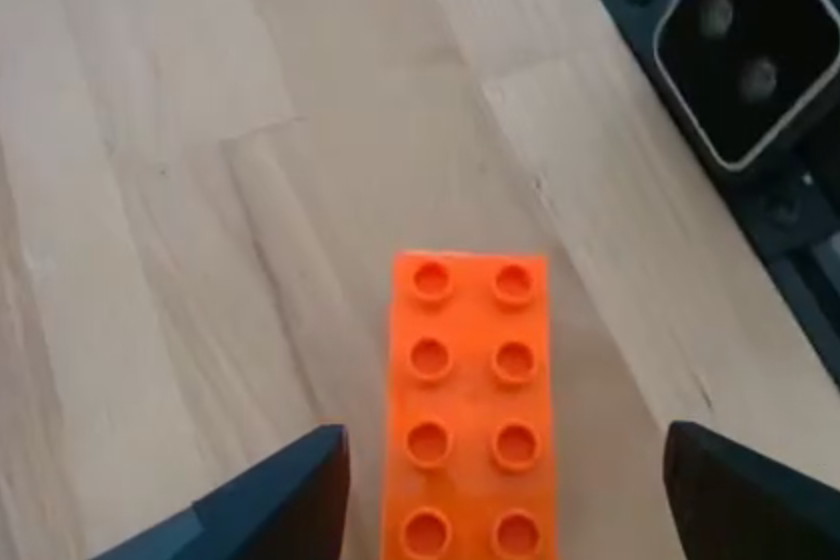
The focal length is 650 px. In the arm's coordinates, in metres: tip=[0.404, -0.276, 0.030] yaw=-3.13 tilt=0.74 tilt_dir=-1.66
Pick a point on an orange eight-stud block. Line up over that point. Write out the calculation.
Orange eight-stud block: pixel (473, 417)
Going straight down, the gripper lands at: (499, 473)
Gap right in the image ~ -0.004 m
Gap up in the image ~ 0.011 m
Image right, in the arm's axes = (cos(yaw), sin(yaw)) = (cos(-3.13), sin(-3.13)) = (-1.000, -0.012)
Image up, in the arm's axes = (-sin(yaw), cos(yaw)) = (0.012, -1.000)
Move = gap right * image right + gap up * image up = -0.004 * (-1.000, -0.012) + 0.011 * (0.012, -1.000) = (0.004, -0.011) m
New position = tip + move = (0.404, -0.276) + (0.004, -0.011) = (0.408, -0.287) m
Length of the move = sqrt(0.004**2 + (-0.011)**2) = 0.012 m
Lined up before moving (within 0.02 m)? 0.012 < 0.02, so yes
